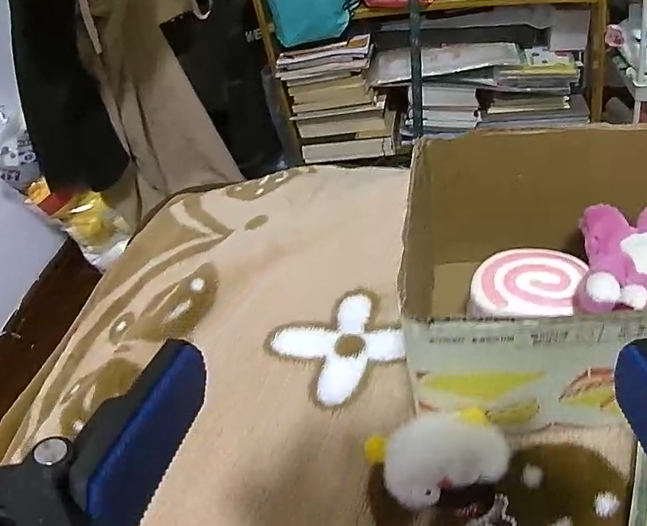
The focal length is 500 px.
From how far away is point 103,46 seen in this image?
83.4cm

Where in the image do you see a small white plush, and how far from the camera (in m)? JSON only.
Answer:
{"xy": [443, 458], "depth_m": 0.219}

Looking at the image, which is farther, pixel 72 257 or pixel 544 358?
pixel 72 257

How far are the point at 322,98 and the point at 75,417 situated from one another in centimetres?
83.0

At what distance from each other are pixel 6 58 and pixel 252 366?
101.8 cm

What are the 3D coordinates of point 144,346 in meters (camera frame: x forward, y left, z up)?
(0.376, 0.144, -0.068)

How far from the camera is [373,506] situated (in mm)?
248

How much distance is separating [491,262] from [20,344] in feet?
3.837

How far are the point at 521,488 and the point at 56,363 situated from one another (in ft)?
1.340

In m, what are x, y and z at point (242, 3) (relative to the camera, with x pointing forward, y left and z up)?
(0.994, 0.200, 0.565)

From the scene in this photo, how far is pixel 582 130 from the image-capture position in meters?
0.263

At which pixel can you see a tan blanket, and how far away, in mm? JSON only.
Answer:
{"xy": [225, 289], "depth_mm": 402}

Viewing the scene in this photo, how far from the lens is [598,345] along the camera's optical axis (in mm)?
185

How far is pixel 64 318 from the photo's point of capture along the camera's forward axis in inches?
45.82

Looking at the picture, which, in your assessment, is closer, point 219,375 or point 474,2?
point 219,375

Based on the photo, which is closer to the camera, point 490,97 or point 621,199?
point 621,199

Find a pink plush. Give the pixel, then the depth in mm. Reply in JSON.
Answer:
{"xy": [636, 265], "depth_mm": 224}

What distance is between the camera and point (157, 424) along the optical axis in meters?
0.090

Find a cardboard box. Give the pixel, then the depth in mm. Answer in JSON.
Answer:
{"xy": [559, 361], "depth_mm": 197}

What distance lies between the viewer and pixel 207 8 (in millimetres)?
972

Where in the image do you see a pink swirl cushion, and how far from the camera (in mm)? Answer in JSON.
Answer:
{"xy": [528, 293], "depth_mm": 253}

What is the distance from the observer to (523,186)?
0.298 metres
